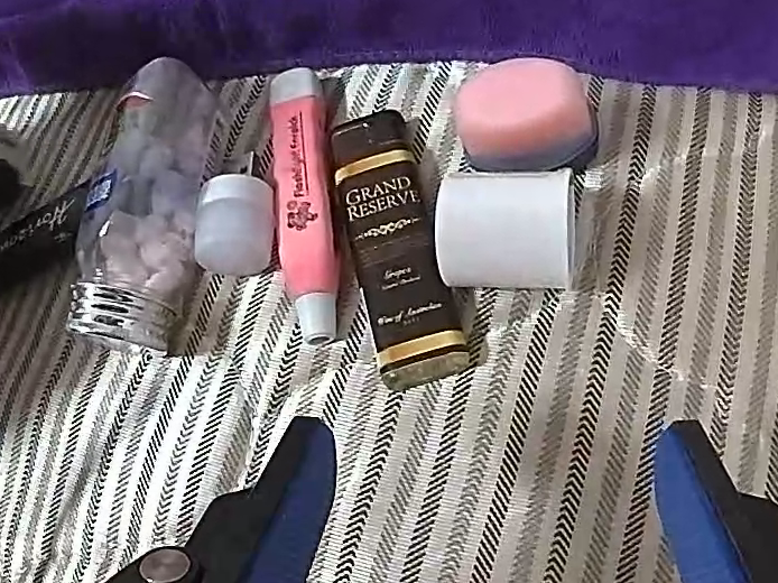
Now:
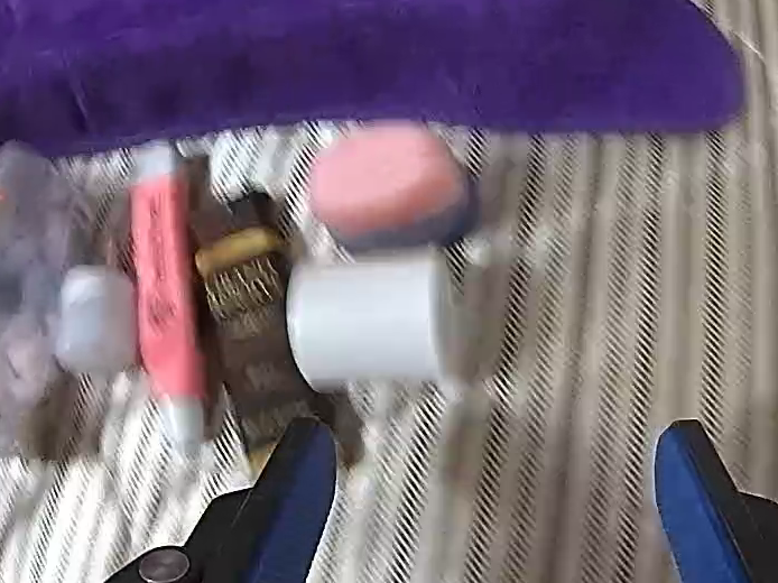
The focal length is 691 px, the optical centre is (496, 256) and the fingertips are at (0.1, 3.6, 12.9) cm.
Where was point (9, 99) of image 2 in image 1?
[149, 20]
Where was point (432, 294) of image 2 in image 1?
[566, 208]
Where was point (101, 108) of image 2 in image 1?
[242, 34]
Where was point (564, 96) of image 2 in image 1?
[679, 54]
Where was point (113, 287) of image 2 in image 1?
[252, 192]
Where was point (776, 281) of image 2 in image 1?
out of view
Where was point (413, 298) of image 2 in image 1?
[550, 209]
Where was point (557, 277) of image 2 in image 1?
[665, 207]
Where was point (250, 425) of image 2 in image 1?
[380, 322]
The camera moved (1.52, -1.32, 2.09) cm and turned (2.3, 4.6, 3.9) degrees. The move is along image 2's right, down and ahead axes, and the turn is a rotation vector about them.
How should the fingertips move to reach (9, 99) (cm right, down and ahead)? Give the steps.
Same point in image 1: (149, 20)
Lens distortion: too large to triangulate
Depth by eye ≈ 17.2 cm
Right of the camera ≈ -15.2 cm
Down from the camera ≈ -4.9 cm
From the fingertips = (right, down, depth) - fingertips = (-15.2, -4.9, 17.2) - (0.1, 3.6, 12.9) = (-15.3, -8.5, 4.3) cm
Is that point where the fingertips would close? no
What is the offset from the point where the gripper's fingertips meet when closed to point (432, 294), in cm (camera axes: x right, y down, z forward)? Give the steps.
Same point in image 1: (566, 208)
Lens distortion: small
Without the rotation = (566, 208) rotated by (-2.3, -4.6, -3.9) degrees = (508, 233)
Disparity in x = 508 - 432 = 76 px
Pixels from centre = 508 - 496 = 12 px
Depth = (focal length * move right - pixels from centre * move ahead) / disparity = (691 * 1.52 - 12 * 2.09) / 76 = (1050.32 - 25.08) / 76 = 1025.24 / 76 = 13.5 cm
Right of the camera = (x - centre x) * depth / focal length = (432 - 496) * 13.5 / 691 = -1.3 cm
Down from the camera = (y - centre y) * depth / focal length = (294 - 256) * 13.5 / 691 = 0.7 cm
From the fingertips = (right, down, depth) - fingertips = (-1.3, 0.7, 13.5) - (0.1, 3.6, 12.9) = (-1.4, -2.9, 0.6) cm
Is that point where the fingertips would close? no
